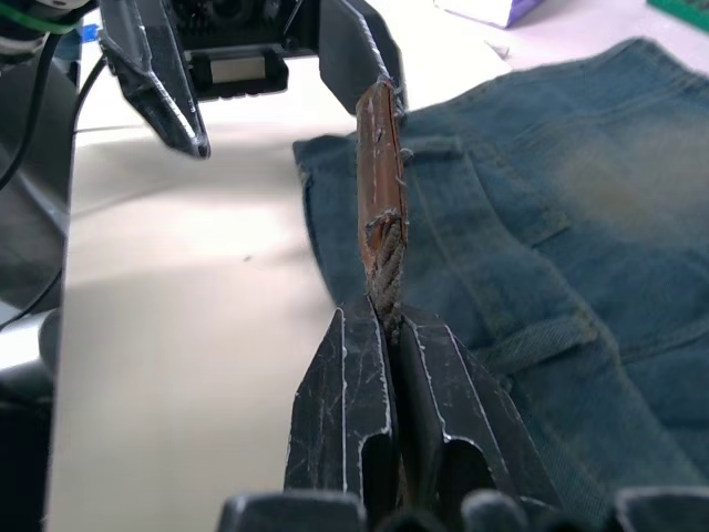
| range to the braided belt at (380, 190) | 8.7 cm. |
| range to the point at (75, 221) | 29.9 cm. |
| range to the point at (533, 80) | 37.6 cm. |
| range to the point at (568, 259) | 25.4 cm. |
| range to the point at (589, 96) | 36.0 cm. |
